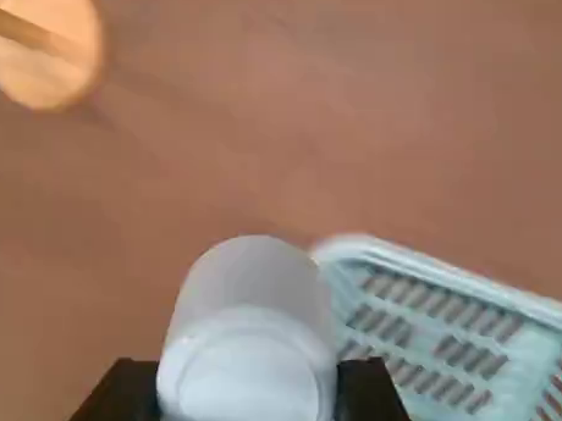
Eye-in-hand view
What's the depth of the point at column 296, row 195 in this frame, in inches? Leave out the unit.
20
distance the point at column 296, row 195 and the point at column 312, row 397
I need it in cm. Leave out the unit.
38
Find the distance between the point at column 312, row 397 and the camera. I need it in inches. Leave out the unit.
5
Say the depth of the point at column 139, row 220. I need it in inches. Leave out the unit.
21
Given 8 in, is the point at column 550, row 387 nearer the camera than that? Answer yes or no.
no
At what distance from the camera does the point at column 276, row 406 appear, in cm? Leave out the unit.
12
